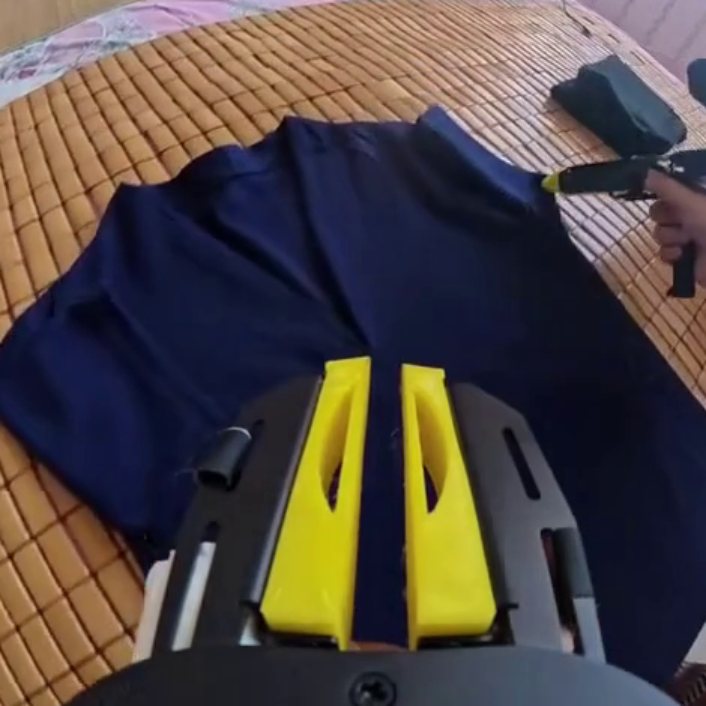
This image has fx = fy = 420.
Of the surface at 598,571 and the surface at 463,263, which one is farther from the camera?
surface at 463,263
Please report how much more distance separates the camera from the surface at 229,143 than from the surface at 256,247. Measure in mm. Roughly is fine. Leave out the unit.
61
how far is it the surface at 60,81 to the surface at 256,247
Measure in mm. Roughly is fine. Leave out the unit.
458
